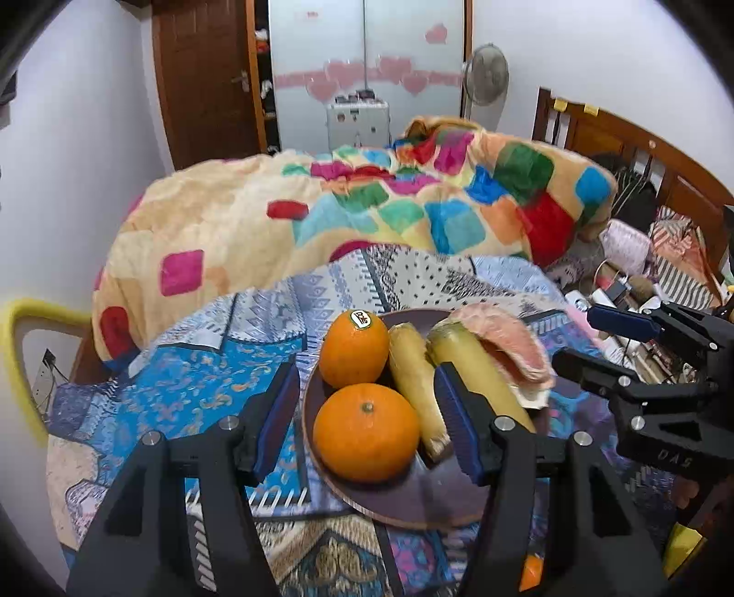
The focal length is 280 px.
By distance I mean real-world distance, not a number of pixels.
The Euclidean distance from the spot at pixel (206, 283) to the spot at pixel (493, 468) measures forty-five centimetres.
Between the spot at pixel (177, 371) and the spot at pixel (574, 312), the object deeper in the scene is the spot at pixel (574, 312).
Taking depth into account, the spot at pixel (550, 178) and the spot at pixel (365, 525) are sixty-seven centimetres apart.
